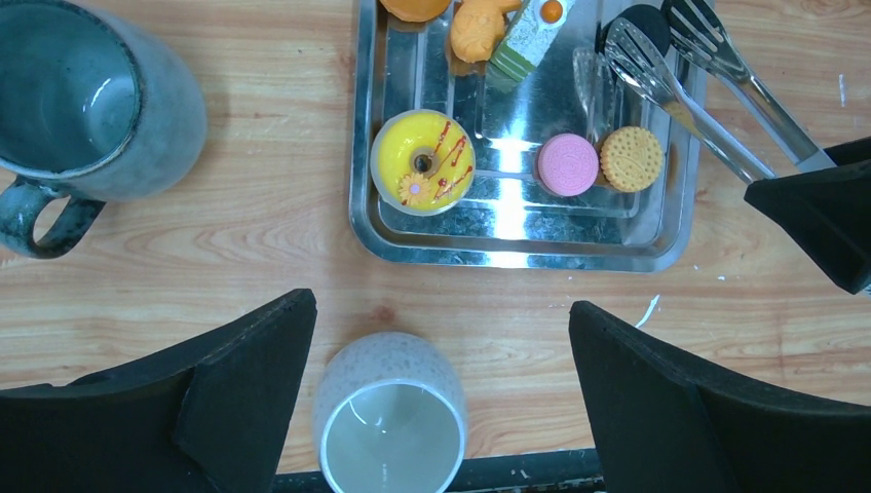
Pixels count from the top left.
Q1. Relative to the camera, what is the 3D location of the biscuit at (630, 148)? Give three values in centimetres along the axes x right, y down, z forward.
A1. (13.7, -7.6, 32.5)

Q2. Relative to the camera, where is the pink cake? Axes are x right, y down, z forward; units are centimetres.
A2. (9.0, -6.9, 32.1)

